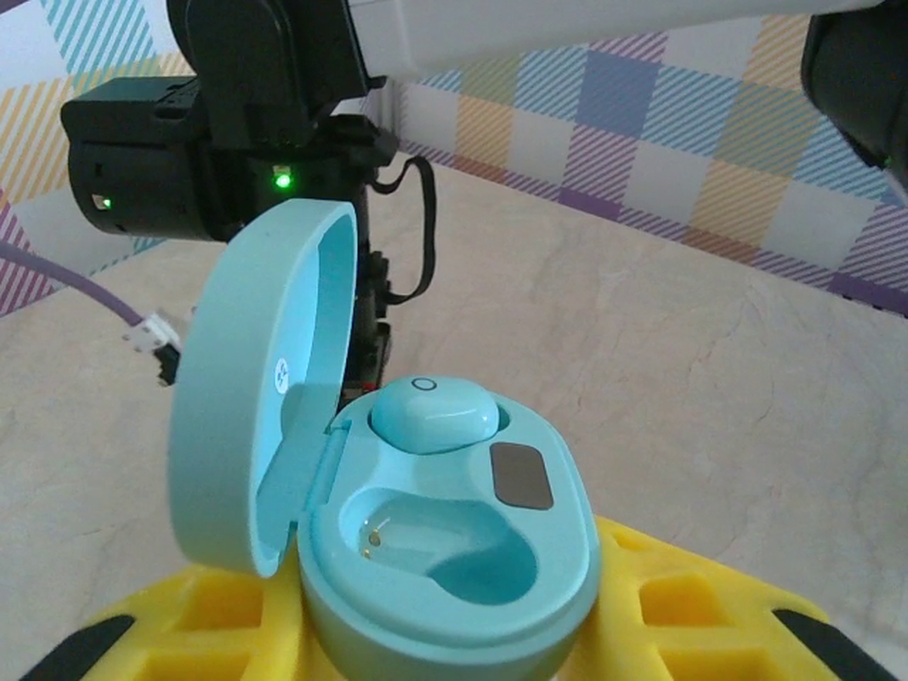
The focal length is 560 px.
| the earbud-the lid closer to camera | lid |
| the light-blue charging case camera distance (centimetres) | 7.0 |
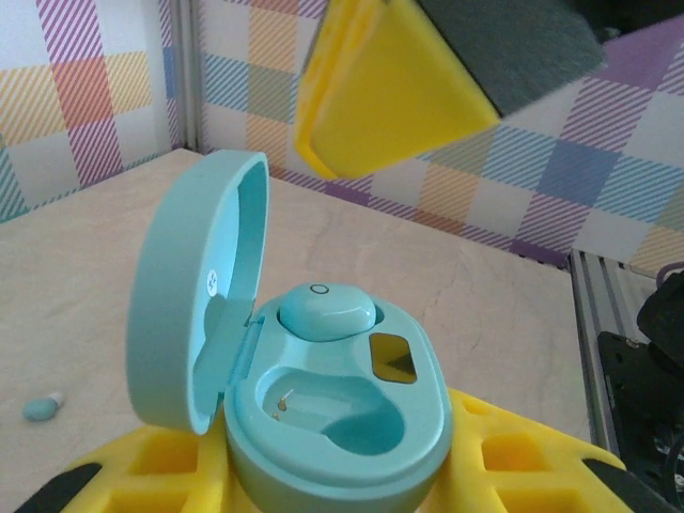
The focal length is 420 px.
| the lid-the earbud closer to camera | lid |
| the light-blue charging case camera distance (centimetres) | 7.2 |
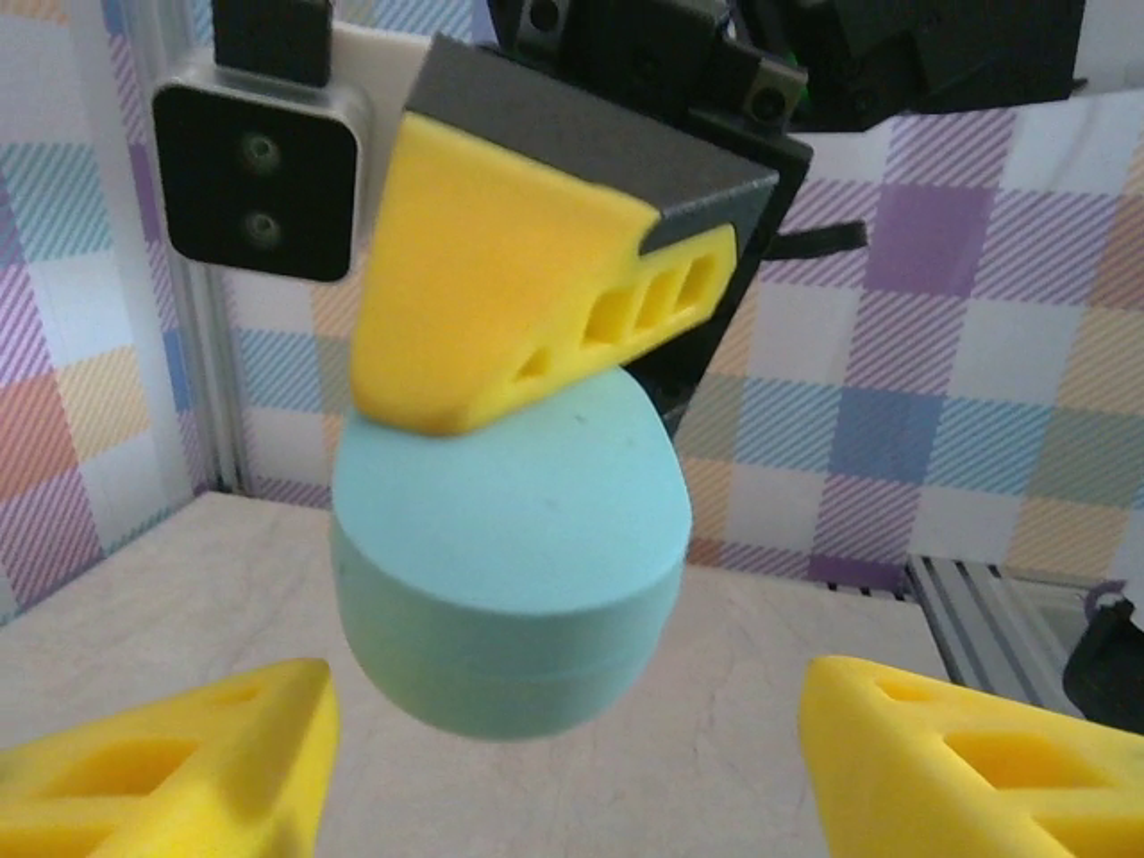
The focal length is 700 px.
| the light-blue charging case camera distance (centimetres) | 6.7 |
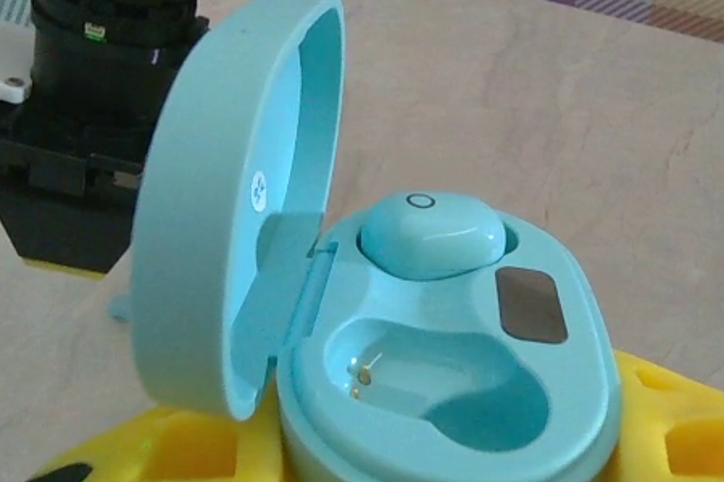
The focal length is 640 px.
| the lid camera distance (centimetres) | 5.3 |
